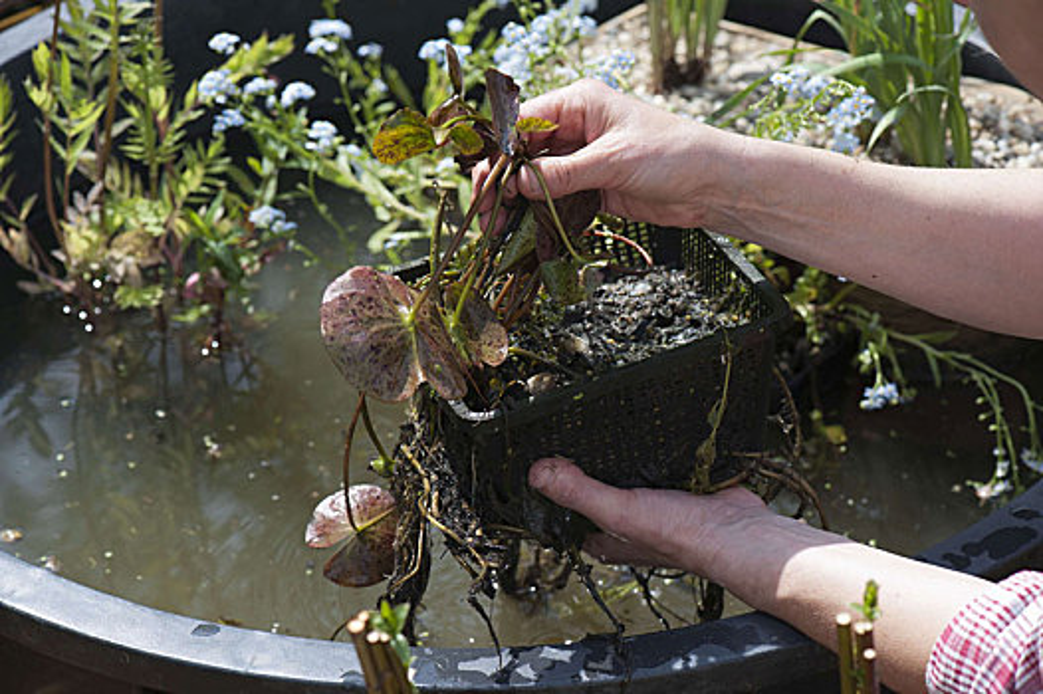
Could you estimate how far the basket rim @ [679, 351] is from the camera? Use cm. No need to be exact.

The basket rim @ [679, 351] sits about 110 centimeters away.

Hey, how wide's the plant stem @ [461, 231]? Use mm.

About 5 millimeters across.

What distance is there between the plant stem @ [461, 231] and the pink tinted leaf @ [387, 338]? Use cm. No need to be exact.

approx 8 centimeters

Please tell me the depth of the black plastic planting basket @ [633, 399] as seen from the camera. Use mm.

Somewhere near 1117 millimeters.

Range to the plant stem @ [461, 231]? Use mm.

It's 1054 millimeters away.

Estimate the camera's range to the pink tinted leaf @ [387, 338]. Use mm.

Estimated at 1034 millimeters.

